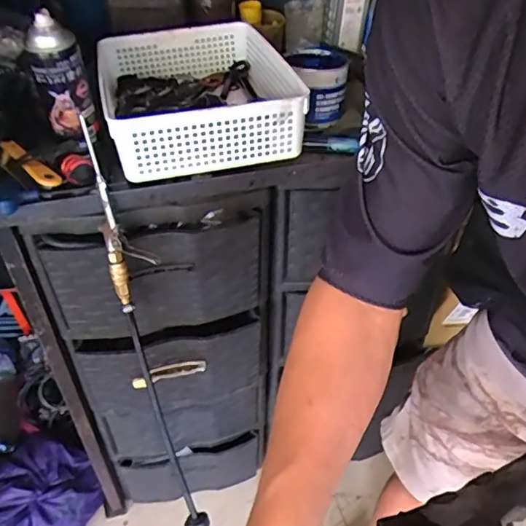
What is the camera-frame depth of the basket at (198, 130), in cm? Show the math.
Edge pixels: (104, 119), (307, 87)
Real size across the line of sight ~ 29.6 cm
Size in the image = sqrt((307 - 104)**2 + (119 - 87)**2) = 206 px
Focal length ~ 520 px
Depth = focal length * real size / size in the image = 520 * 29.6 / 206 = 74.7 cm
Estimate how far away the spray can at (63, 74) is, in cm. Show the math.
Edge pixels: (43, 7), (80, 141)
Real size across the line of sight ~ 18.0 cm
Size in the image = sqrt((80 - 43)**2 + (141 - 7)**2) = 139 px
Depth = focal length * real size / size in the image = 520 * 18.0 / 139 = 67.3 cm
